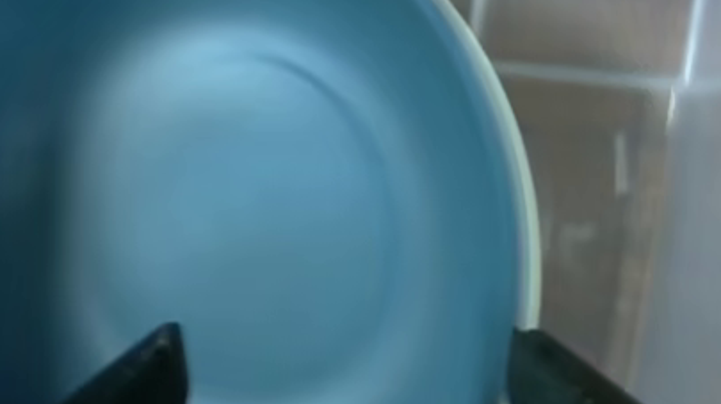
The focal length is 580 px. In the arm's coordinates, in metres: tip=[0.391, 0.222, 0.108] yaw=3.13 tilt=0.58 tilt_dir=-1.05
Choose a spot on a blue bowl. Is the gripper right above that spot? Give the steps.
Blue bowl: pixel (200, 139)
Going straight down, the gripper lands at: (470, 258)
Error right in the image ≈ -0.084 m
Error up in the image ≈ 0.041 m
Image right, in the arm's axes = (cos(yaw), sin(yaw)) = (cos(3.13), sin(3.13)) = (-1.000, 0.012)
Image up, in the arm's axes = (-sin(yaw), cos(yaw)) = (-0.012, -1.000)
Move = error right × image right + error up × image up = -0.084 × (-1.000, 0.012) + 0.041 × (-0.012, -1.000) = (0.084, -0.042) m
Goal = tip + move = (0.391, 0.222) + (0.084, -0.042) = (0.475, 0.180) m
Length of the move = √(0.084² + (-0.042)²) = 0.094 m
Lined up (within 0.02 m)? 0.094 ≥ 0.02, so no
